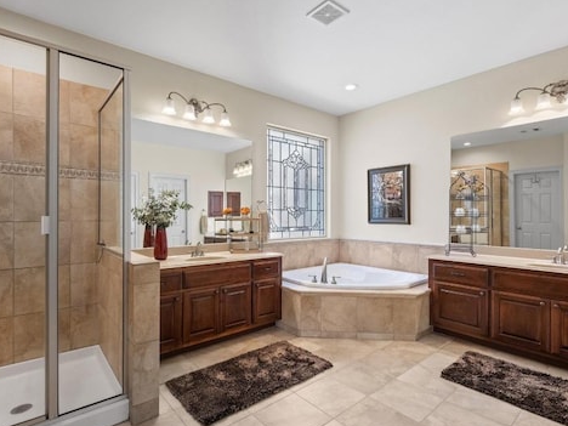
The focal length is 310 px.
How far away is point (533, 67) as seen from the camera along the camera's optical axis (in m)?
3.15

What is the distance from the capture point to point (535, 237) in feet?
10.5

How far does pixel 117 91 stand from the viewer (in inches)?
90.6

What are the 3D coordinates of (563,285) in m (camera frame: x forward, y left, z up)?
(2.61, -2.28, -0.60)

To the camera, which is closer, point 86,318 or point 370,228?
point 86,318

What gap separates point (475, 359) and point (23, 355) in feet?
12.1

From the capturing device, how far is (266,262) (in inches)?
134

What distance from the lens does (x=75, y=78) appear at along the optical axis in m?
2.53

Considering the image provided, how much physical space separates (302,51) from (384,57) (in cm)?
82

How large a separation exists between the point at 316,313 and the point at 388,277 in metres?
1.26

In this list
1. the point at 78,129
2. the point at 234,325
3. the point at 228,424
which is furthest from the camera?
the point at 234,325

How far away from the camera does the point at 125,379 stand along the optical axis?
1961mm

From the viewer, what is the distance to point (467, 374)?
8.18 feet

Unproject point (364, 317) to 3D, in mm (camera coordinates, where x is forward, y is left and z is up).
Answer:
(3195, -811, -1057)

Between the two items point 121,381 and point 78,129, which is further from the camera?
point 78,129

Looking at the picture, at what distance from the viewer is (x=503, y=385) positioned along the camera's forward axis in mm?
2336

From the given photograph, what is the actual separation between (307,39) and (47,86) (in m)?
2.04

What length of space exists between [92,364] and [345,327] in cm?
227

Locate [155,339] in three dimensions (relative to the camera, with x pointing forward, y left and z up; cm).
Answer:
(200, 83, -81)

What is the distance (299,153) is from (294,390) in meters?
3.12

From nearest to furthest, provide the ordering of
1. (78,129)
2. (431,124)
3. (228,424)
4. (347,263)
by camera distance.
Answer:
(228,424) < (78,129) < (431,124) < (347,263)

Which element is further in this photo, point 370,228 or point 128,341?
point 370,228

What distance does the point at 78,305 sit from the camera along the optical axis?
8.66 feet
